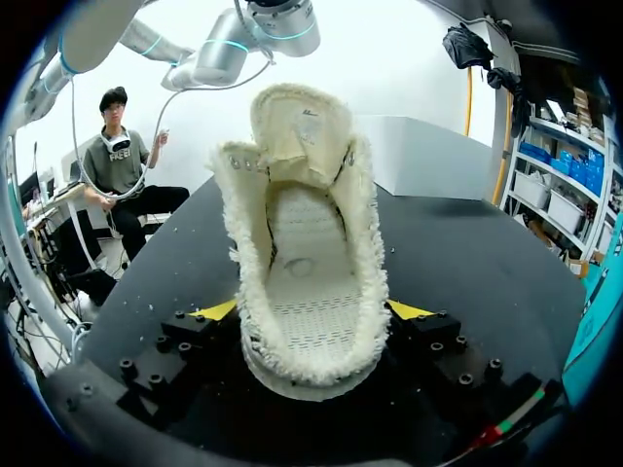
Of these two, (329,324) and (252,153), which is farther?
(252,153)

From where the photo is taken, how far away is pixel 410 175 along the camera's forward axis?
32.4 centimetres

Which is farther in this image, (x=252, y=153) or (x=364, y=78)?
(x=364, y=78)

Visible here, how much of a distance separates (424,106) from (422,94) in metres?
0.111

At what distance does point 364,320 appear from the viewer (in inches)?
2.85

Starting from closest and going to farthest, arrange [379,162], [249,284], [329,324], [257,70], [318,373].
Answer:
1. [318,373]
2. [249,284]
3. [329,324]
4. [379,162]
5. [257,70]

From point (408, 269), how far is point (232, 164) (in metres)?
0.165

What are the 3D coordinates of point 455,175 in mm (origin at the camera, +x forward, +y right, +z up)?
(339, 292, 116)

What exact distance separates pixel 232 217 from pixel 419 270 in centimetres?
15.8

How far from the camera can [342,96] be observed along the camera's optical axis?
128.6 cm

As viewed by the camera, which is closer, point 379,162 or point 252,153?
point 252,153

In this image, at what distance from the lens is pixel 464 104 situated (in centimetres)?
129.8

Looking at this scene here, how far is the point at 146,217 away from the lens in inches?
43.19

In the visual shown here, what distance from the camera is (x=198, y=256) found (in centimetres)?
17.0

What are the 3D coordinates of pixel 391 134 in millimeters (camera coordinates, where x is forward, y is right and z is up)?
(314, 138, 171)

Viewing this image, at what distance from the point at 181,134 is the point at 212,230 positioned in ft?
5.079

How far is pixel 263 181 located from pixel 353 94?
60.38 inches

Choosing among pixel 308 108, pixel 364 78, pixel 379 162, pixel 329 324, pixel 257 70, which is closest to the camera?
pixel 329 324

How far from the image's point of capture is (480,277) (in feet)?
0.500

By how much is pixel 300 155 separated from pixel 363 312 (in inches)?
5.80

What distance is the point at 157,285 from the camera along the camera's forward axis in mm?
130

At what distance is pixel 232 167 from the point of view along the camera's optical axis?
11.9 centimetres

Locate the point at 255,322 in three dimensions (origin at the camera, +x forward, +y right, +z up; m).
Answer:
(0.070, -0.022, -0.034)
